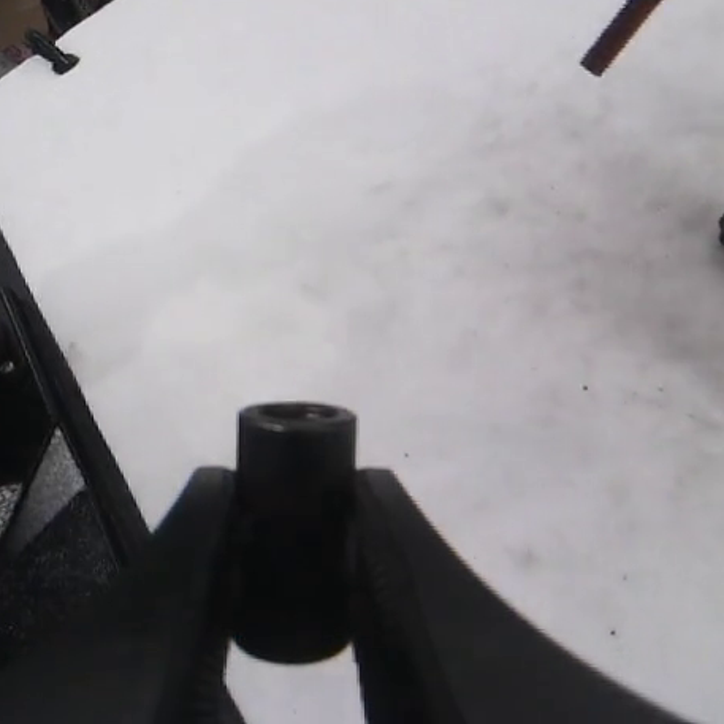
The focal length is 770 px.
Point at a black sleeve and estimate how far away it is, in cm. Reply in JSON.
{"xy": [297, 439], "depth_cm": 10.5}
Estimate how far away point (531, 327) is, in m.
0.355
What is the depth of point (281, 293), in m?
0.423
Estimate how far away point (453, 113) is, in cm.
45.9
